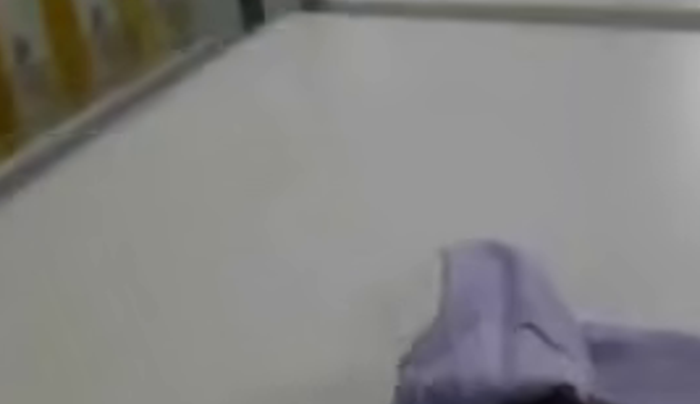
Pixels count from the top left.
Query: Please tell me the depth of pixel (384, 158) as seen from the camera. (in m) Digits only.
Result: 0.415
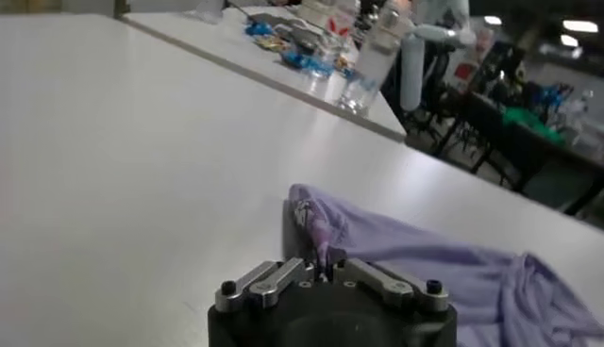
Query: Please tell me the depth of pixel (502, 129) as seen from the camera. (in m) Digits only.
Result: 2.192
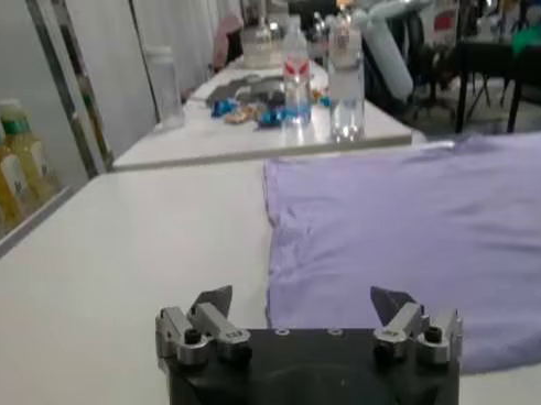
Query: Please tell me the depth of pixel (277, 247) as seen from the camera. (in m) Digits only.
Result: 0.355
